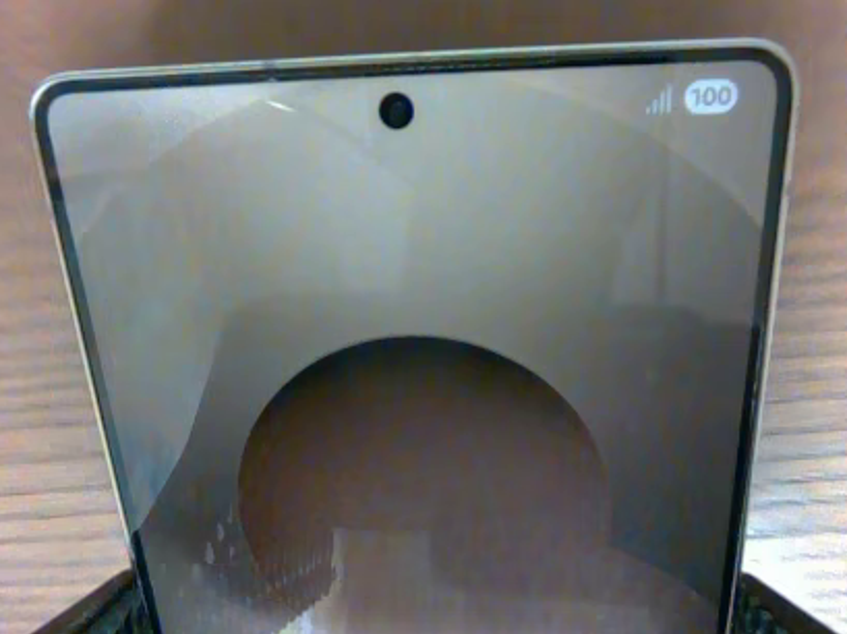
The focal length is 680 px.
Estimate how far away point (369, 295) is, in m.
0.077
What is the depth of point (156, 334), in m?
0.079
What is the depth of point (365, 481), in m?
0.086
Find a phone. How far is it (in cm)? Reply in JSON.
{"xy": [421, 255], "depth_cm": 7.5}
